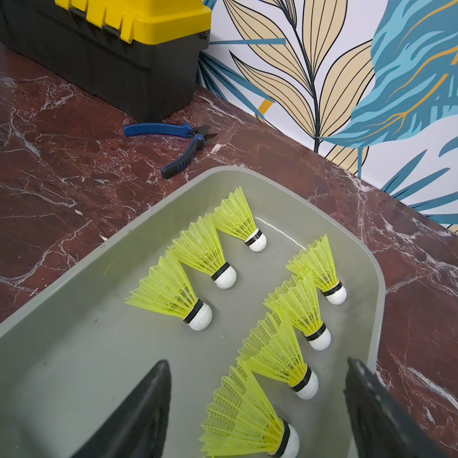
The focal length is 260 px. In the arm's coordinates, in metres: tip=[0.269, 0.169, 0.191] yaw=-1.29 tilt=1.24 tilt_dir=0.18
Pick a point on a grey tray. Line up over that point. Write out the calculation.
Grey tray: at (38, 384)
Spot straight below the gripper: (200, 437)
Offset right in the image ~ -0.134 m
Offset up in the image ~ 0.027 m
Image right, in the arm's axes = (cos(yaw), sin(yaw)) = (cos(-1.29), sin(-1.29)) = (0.277, -0.961)
Image up, in the arm's axes = (-sin(yaw), cos(yaw)) = (0.961, 0.277)
Move = offset right * image right + offset up * image up = -0.134 * (0.277, -0.961) + 0.027 * (0.961, 0.277) = (-0.011, 0.136) m
New position = tip + move = (0.269, 0.169) + (-0.011, 0.136) = (0.258, 0.305) m
Length of the move = sqrt((-0.011)**2 + 0.136**2) = 0.136 m
Lined up already (within 0.02 m)? 0.136 >= 0.02, so no
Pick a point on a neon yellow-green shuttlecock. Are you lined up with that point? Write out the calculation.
Neon yellow-green shuttlecock: at (231, 215)
Spot straight below the gripper: (200, 437)
Offset right in the image ~ 0.001 m
Offset up in the image ~ 0.203 m
Image right, in the arm's axes = (cos(yaw), sin(yaw)) = (cos(-1.29), sin(-1.29)) = (0.277, -0.961)
Image up, in the arm's axes = (-sin(yaw), cos(yaw)) = (0.961, 0.277)
Move = offset right * image right + offset up * image up = 0.001 * (0.277, -0.961) + 0.203 * (0.961, 0.277) = (0.195, 0.055) m
New position = tip + move = (0.269, 0.169) + (0.195, 0.055) = (0.464, 0.224) m
Length of the move = sqrt(0.195**2 + 0.055**2) = 0.203 m
Lined up (within 0.02 m)? 0.203 >= 0.02, so no
